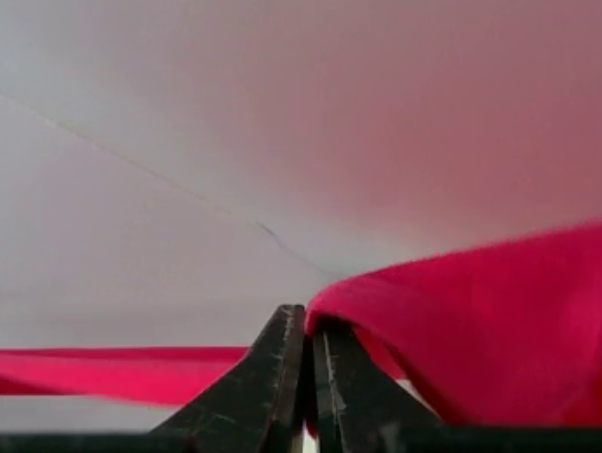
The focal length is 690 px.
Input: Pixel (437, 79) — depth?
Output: It's 43.6 centimetres away.
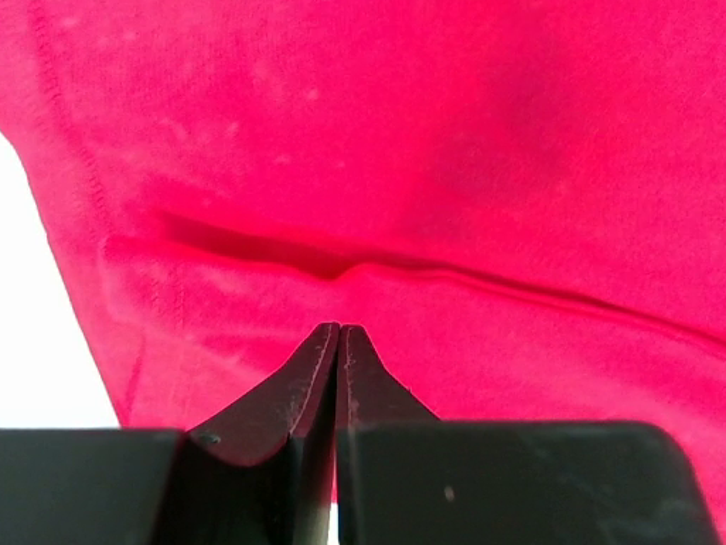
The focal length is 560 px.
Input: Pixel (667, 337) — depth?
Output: It's 17.6 centimetres away.
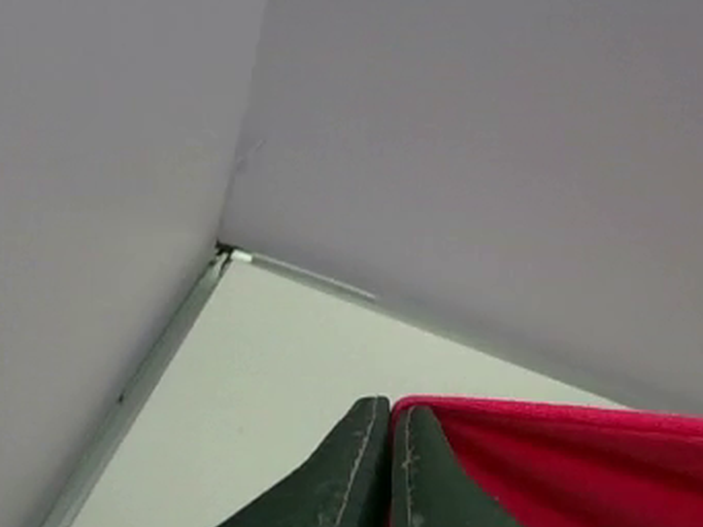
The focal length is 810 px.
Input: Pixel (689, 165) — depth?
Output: It's 82.6 centimetres away.
